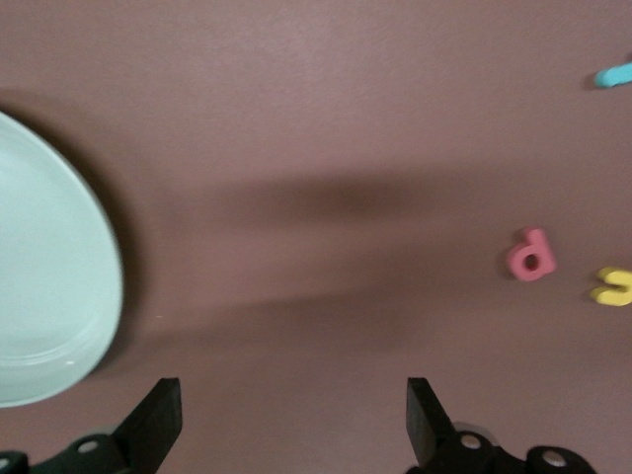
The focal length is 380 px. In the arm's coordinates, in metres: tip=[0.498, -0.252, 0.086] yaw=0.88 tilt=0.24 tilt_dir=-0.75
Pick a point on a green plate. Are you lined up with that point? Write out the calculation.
Green plate: pixel (49, 296)
Spot straight below the gripper: (305, 289)
Offset right in the image ~ -0.167 m
Offset up in the image ~ 0.001 m
Image right, in the arm's axes = (cos(yaw), sin(yaw)) = (cos(0.88), sin(0.88)) = (0.637, 0.771)
Image up, in the arm's axes = (-sin(yaw), cos(yaw)) = (-0.771, 0.637)
Move = offset right * image right + offset up * image up = -0.167 * (0.637, 0.771) + 0.001 * (-0.771, 0.637) = (-0.107, -0.128) m
New position = tip + move = (0.498, -0.252) + (-0.107, -0.128) = (0.391, -0.380) m
Length of the move = sqrt((-0.107)**2 + (-0.128)**2) = 0.167 m
Lined up (within 0.02 m)? 0.167 >= 0.02, so no
